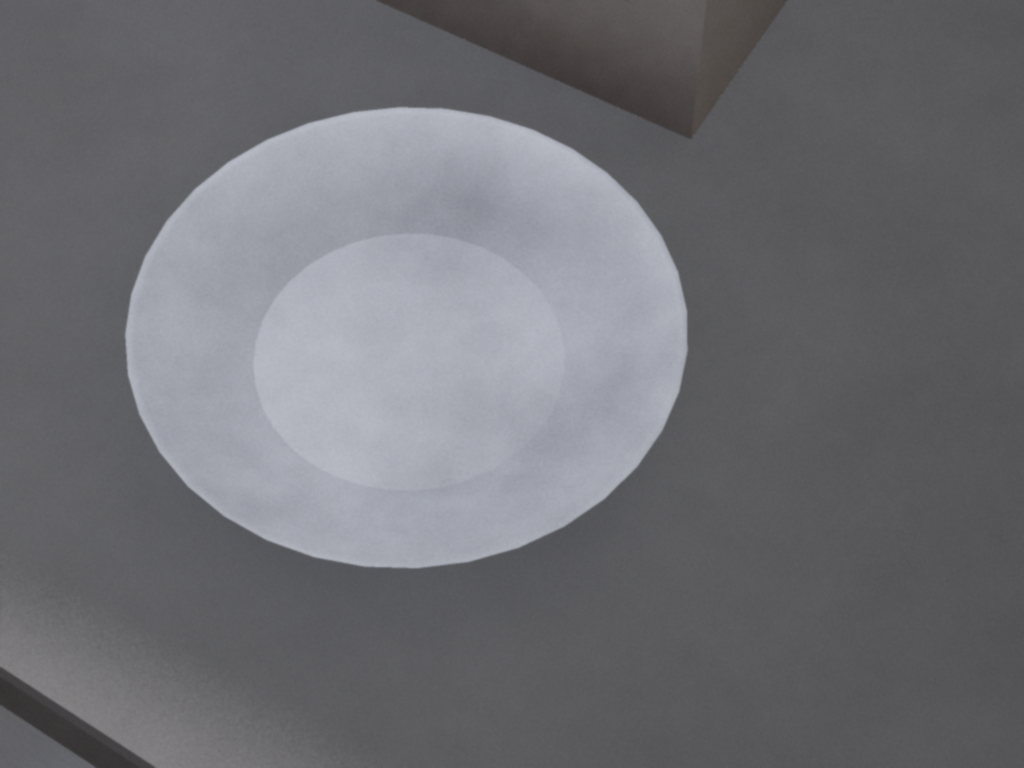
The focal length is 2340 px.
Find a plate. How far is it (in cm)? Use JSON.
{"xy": [406, 337], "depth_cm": 75.8}
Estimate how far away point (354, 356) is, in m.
0.753
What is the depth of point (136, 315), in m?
0.738
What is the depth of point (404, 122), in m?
0.784
